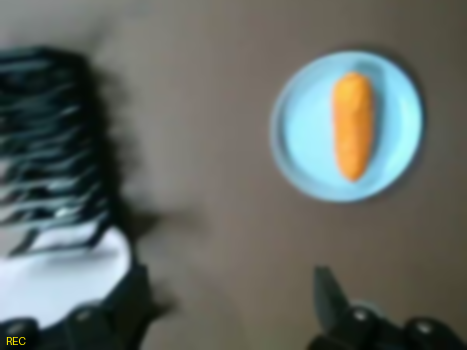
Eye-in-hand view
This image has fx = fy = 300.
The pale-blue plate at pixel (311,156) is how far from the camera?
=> About 39.4 centimeters
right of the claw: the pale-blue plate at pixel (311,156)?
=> Yes
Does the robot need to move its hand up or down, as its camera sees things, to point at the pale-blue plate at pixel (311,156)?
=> Up
